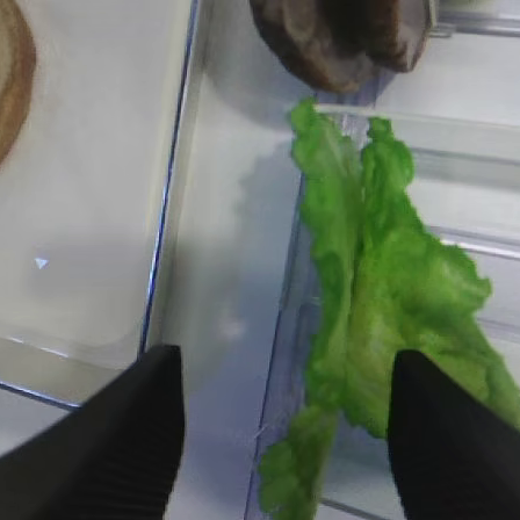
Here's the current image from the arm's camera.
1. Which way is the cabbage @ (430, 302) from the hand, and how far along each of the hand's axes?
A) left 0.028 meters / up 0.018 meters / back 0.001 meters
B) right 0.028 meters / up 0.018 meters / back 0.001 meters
B
